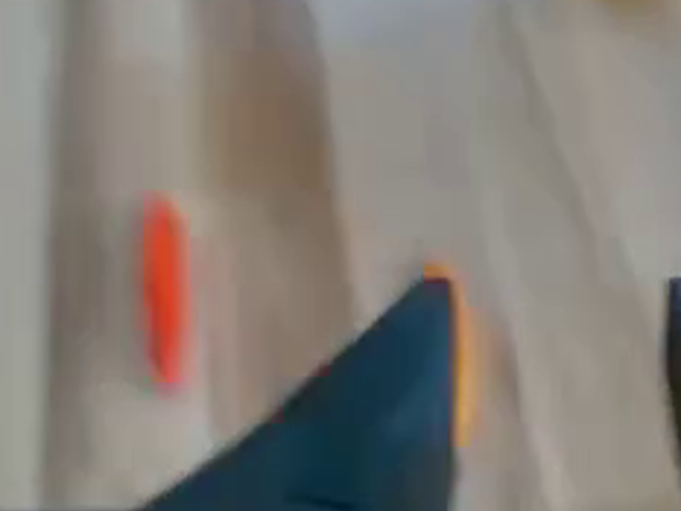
### Looking at this photo, what's the depth of point <615, 33>? Don't use digits.
Thirty-three centimetres

### What's the depth to point <276, 343>? Don't use digits.
Twenty-eight centimetres

### What's the spatial distance between point <559, 182> and point <264, 54>? Don't use digits.
Eleven centimetres

